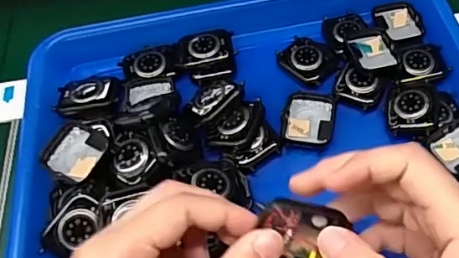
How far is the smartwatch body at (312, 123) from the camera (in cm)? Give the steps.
Edge pixels: (307, 92), (307, 147)
Real size ≈ 4.0 cm
Size in the image = 147 - 92 = 55 px
Focal length ≈ 500 px
Distance from the camera = focal length × real size / size in the image = 500 × 4.0 / 55 = 36.4 cm
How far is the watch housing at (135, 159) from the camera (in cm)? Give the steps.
Edge pixels: (134, 131), (134, 187)
Real size ≈ 3.6 cm
Size in the image = 187 - 131 = 56 px
Distance from the camera = focal length × real size / size in the image = 500 × 3.6 / 56 = 32.1 cm
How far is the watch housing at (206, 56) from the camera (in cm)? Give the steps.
Edge pixels: (178, 53), (234, 53)
Real size ≈ 4.4 cm
Size in the image = 234 - 178 = 56 px
Distance from the camera = focal length × real size / size in the image = 500 × 4.4 / 56 = 39.3 cm
